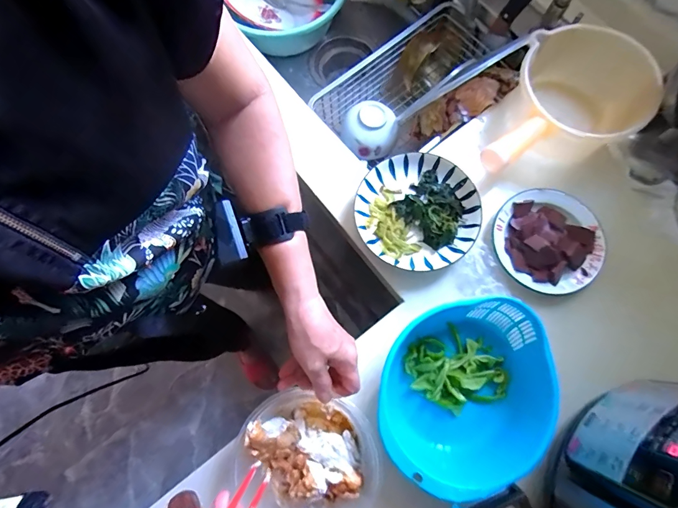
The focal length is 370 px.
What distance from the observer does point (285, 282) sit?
39.5 centimetres

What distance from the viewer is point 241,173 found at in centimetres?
37.8

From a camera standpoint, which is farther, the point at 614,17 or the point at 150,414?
the point at 150,414

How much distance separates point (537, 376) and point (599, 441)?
97 mm

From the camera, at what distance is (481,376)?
1.594 ft

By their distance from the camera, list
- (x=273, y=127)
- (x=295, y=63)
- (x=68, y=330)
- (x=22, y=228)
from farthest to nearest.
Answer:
(x=295, y=63)
(x=273, y=127)
(x=68, y=330)
(x=22, y=228)

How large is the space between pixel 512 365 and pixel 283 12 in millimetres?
916

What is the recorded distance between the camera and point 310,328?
391 mm

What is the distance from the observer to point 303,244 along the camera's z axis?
1.326 ft

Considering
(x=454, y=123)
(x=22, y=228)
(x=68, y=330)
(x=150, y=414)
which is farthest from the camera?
(x=150, y=414)

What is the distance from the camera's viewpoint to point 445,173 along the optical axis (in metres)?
0.559

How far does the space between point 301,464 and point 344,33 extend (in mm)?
941

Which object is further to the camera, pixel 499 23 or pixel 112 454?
pixel 112 454

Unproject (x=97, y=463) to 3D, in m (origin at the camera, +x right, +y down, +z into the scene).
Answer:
(-0.810, 0.705, 1.241)

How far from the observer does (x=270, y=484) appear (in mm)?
468

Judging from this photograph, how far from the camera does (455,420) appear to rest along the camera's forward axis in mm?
497

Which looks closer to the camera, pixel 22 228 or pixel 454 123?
pixel 22 228

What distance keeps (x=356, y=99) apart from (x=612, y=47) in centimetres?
42.9

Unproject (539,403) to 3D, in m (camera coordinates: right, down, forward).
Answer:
(0.250, 0.187, 0.461)

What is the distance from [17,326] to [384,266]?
0.402 metres

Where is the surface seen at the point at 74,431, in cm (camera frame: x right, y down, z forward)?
(-90.8, 60.9, 126.7)

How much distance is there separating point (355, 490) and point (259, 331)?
994mm

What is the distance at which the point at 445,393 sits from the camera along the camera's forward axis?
0.486m
